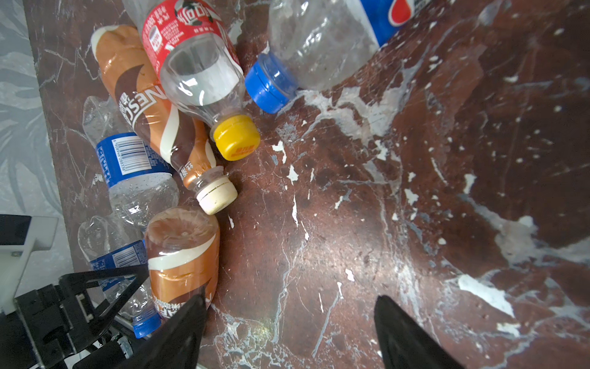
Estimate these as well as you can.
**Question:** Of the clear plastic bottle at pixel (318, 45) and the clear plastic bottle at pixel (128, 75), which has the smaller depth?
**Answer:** the clear plastic bottle at pixel (318, 45)

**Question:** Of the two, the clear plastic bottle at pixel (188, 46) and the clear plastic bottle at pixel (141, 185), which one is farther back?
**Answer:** the clear plastic bottle at pixel (141, 185)

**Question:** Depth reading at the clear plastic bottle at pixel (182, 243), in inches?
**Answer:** 6.3 in

